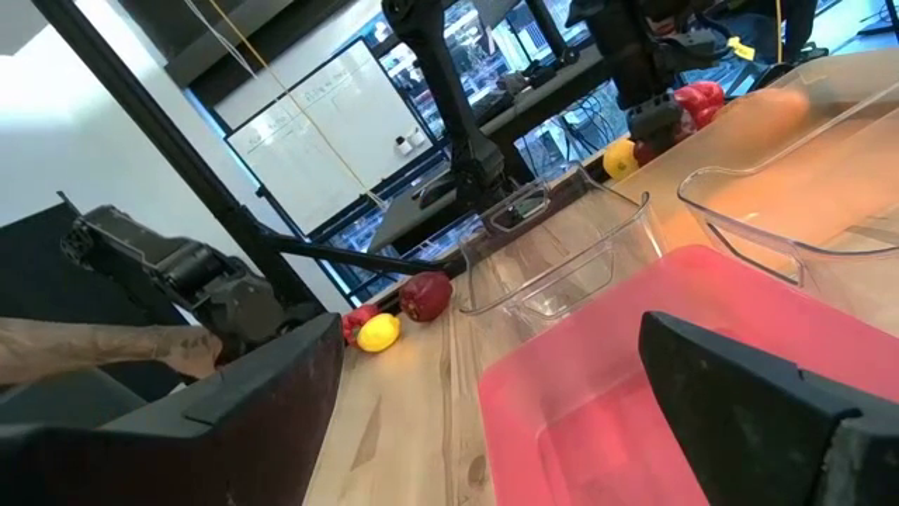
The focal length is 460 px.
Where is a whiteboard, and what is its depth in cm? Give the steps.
Location: (347, 99)
Edge pixels: (266, 186), (395, 92)
Size in the image = sqrt((395 - 266)^2 + (186 - 92)^2) = 160 px
Real size ≈ 113.9 cm
Distance = focal length * real size / size in the image = 460 * 113.9 / 160 = 327.5 cm
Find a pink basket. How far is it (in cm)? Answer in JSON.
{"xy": [582, 444], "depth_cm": 32.0}
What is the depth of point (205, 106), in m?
3.135
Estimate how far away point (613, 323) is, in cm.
33.9
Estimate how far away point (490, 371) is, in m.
0.344
